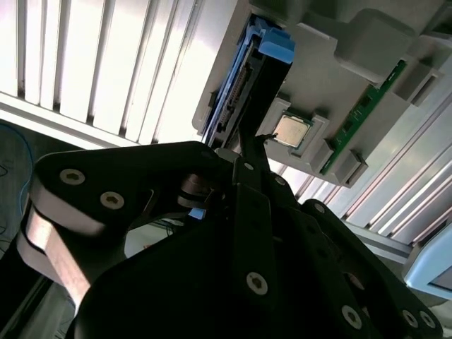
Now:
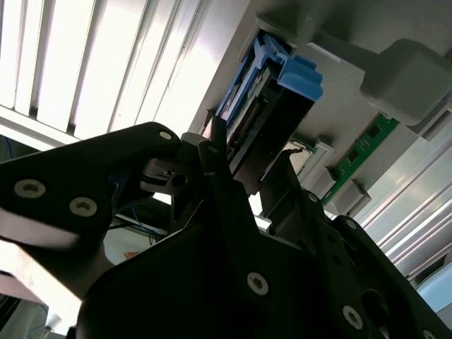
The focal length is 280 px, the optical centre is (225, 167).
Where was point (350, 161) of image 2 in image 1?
[345, 131]
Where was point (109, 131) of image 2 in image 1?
[124, 120]
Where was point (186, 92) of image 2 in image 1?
[191, 78]
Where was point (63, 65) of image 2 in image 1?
[80, 61]
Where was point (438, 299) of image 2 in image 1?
[441, 261]
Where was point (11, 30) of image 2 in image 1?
[34, 33]
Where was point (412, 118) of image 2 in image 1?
[378, 75]
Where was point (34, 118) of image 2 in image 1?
[58, 112]
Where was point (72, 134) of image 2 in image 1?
[91, 124]
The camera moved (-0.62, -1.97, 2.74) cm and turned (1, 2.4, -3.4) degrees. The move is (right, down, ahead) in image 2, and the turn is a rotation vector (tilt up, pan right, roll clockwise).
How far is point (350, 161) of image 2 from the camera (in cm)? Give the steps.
In image 1: (345, 131)
Lens distortion: small
With the camera's turn undone = (345, 131) rotated by (-1, -2.4, 3.4) degrees = (333, 143)
Disparity in y = 143 - 161 = -18 px
Pixels from centre = 143 - 167 = -24 px
Depth = (focal length · move down - pixels from centre · move ahead) / disparity = (280 · (-1.97) - (-24) · 2.74) / (-18) = (-551.6 - (-65.76)) / (-18) = -485.84 / (-18) = 27.0 cm
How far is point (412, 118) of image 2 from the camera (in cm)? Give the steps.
In image 1: (378, 75)
Lens distortion: small
With the camera's turn undone = (378, 75) rotated by (-1, -2.4, 3.4) degrees = (367, 91)
Disparity in x = 367 - 412 = -45 px
Pixels from centre = 367 - 225 = 142 px
Depth = (focal length · move right - pixels from centre · move ahead) / disparity = (280 · (-0.62) - 142 · 2.74) / (-45) = (-173.6 - 389.08) / (-45) = -562.68 / (-45) = 12.5 cm
